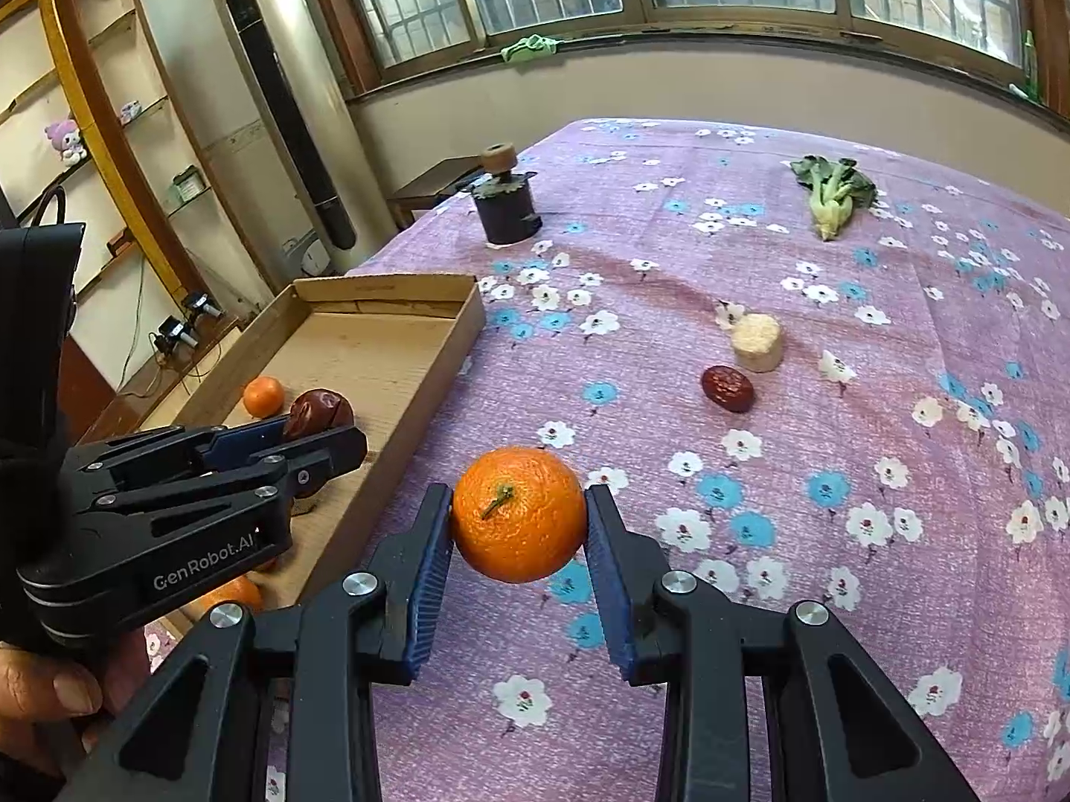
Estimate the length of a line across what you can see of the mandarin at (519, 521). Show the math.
Actual span: about 3.7 cm
Edge pixels: (519, 446), (519, 584)
Span in pixels = 584 - 446 = 138 px
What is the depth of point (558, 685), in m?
0.159
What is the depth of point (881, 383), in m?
0.206
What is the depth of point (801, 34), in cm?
76.5
